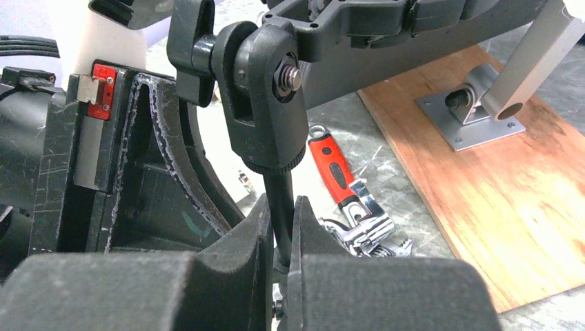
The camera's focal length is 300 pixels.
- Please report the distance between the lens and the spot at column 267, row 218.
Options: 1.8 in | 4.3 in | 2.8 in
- 4.3 in
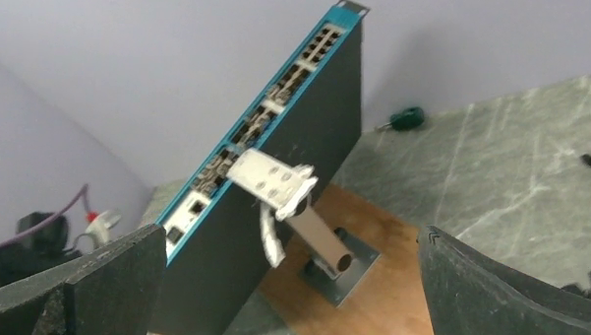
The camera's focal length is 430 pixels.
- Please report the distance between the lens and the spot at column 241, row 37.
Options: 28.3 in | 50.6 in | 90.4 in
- 28.3 in
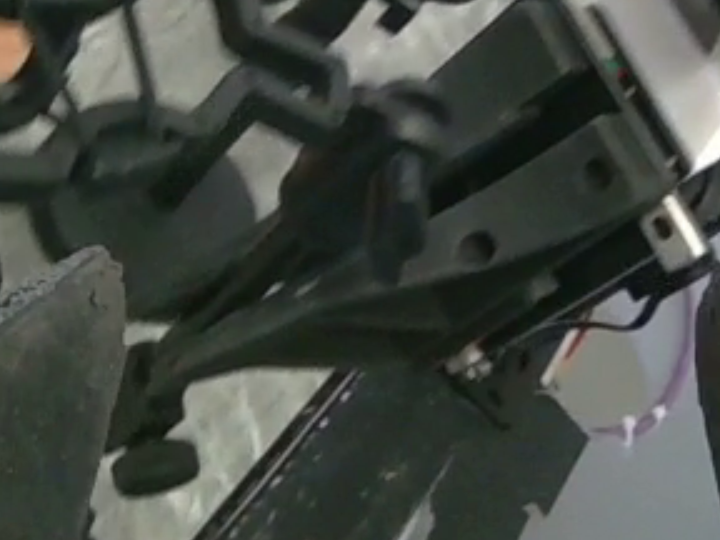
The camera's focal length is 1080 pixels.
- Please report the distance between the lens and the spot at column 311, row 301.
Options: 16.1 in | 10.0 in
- 10.0 in
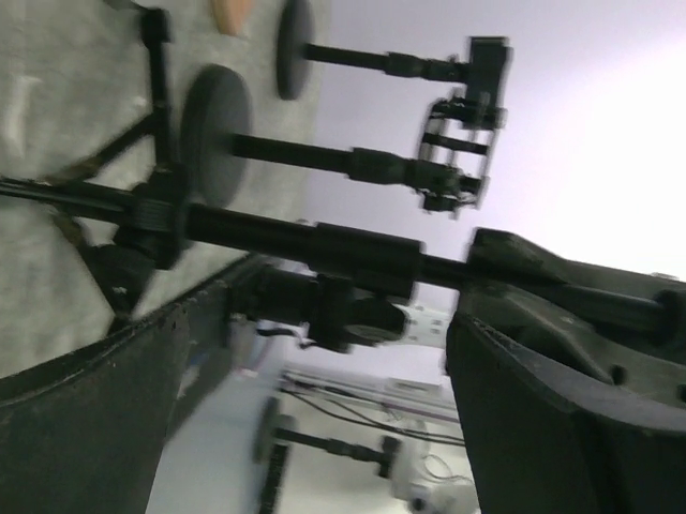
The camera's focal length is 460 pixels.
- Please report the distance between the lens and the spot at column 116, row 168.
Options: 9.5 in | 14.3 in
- 9.5 in
